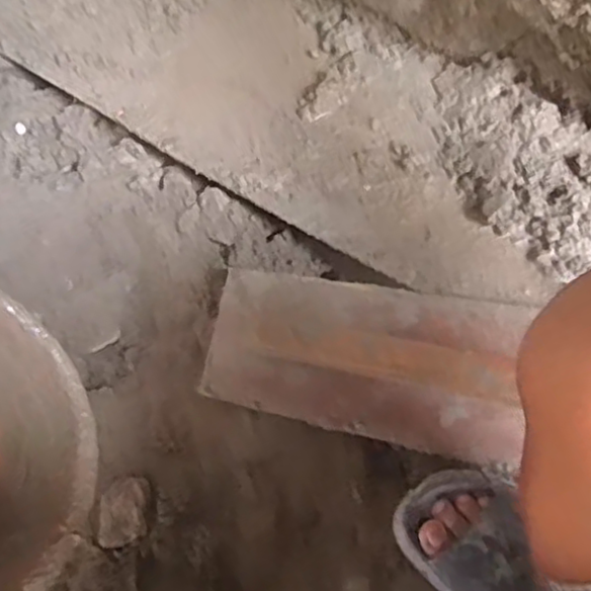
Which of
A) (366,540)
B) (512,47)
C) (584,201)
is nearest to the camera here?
(366,540)

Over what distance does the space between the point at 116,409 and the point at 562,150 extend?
1.965 feet

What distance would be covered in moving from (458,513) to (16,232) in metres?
0.617

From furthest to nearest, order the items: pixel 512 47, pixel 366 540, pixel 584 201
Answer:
pixel 512 47, pixel 584 201, pixel 366 540

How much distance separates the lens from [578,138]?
0.827m

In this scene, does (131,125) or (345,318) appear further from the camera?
(131,125)

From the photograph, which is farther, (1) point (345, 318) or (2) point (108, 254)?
(2) point (108, 254)

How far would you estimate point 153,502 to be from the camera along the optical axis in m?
0.715

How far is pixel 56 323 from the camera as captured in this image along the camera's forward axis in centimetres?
82.8

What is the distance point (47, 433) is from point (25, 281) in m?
0.407

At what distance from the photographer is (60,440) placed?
0.465 m

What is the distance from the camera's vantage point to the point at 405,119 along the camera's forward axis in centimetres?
85.9

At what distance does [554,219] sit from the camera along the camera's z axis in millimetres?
757

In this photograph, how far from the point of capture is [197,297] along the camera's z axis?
2.729 ft

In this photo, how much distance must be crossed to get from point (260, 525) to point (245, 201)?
37.7 centimetres

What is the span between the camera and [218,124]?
86.4cm

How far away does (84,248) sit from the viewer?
859 millimetres

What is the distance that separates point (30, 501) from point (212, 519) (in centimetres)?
27.5

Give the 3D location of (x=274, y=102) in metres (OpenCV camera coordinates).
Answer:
(-0.027, -0.243, 0.874)

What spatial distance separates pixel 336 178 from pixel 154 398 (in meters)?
0.336

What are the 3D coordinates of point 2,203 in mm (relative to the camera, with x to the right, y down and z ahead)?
(-380, -119, 871)

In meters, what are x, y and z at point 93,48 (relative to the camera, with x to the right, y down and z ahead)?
(-0.278, -0.340, 0.937)
